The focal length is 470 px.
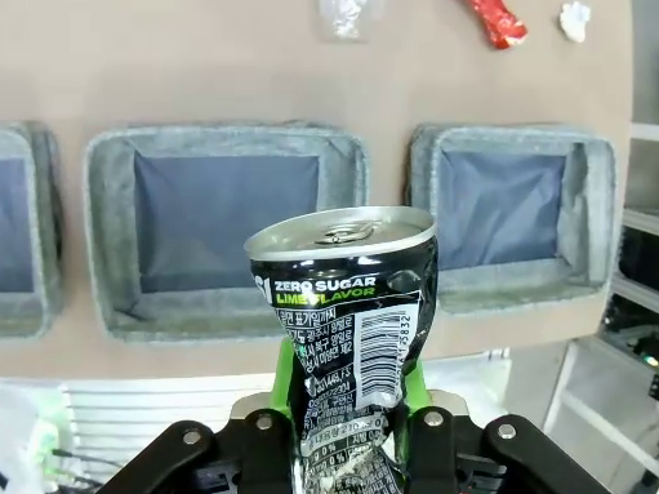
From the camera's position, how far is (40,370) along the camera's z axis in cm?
50.9

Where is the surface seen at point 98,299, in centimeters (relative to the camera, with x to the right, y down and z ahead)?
(-23.3, 5.4, 43.2)

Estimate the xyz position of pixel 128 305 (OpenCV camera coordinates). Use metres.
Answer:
(-0.232, 0.067, 0.504)

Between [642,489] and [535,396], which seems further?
[642,489]

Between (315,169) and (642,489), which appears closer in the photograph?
(315,169)

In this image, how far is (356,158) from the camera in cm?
48.1

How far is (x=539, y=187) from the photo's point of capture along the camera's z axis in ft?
2.00

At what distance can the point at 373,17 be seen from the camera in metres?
0.50

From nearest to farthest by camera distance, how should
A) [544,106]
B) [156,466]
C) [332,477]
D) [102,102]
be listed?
[156,466], [332,477], [102,102], [544,106]

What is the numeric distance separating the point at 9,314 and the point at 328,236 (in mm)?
536

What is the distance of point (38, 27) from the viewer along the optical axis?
16.17 inches

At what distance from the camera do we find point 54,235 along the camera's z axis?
0.45m

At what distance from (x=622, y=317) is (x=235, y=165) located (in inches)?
74.62

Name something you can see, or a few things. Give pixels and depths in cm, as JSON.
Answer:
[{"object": "can", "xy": [350, 297], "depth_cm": 10.1}]

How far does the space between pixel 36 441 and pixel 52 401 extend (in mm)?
76

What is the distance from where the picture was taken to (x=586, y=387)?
2.01 m

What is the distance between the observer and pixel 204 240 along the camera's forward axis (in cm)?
51.9

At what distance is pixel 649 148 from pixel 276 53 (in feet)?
6.41
